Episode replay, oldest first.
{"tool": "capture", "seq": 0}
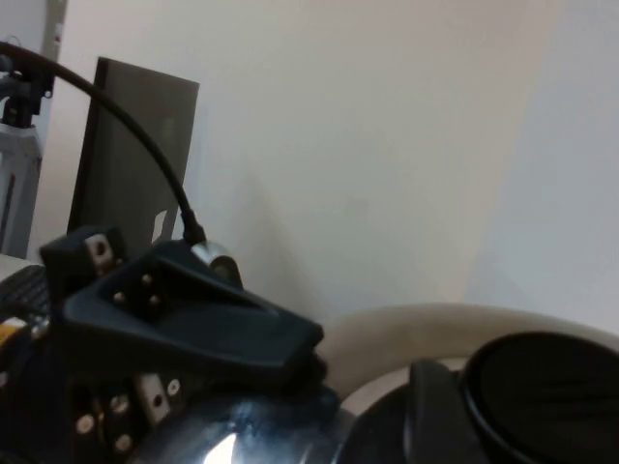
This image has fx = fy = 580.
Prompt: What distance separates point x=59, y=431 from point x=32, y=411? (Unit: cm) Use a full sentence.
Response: The direct distance between point x=59, y=431 and point x=32, y=411 works out to 1.1 cm.

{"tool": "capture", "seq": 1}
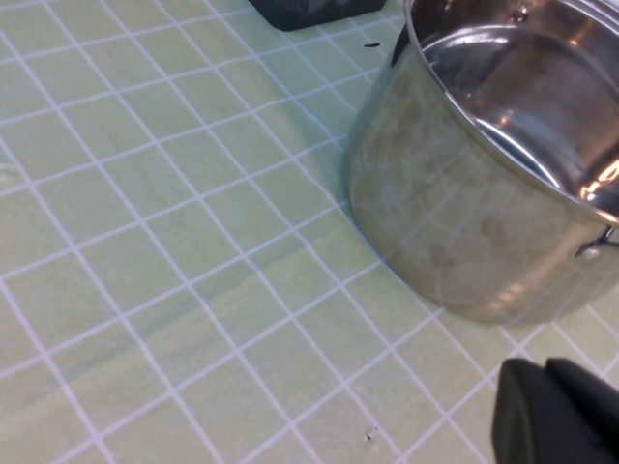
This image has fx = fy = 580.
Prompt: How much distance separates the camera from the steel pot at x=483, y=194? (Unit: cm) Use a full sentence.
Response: The steel pot at x=483, y=194 has a depth from the camera of 30.0 cm.

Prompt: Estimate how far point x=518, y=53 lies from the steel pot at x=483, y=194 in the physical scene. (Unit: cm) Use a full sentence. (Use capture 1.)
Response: The segment joining the steel pot at x=483, y=194 and point x=518, y=53 has a length of 19.4 cm.

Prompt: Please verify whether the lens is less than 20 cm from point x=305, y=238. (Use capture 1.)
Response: no

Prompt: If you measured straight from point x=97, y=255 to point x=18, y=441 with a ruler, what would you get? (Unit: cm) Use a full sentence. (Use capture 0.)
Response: The Euclidean distance from point x=97, y=255 to point x=18, y=441 measures 6.5 cm.

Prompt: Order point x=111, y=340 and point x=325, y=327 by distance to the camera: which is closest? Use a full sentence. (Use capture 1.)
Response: Of point x=111, y=340 and point x=325, y=327, the one in front from the camera's view is point x=111, y=340.

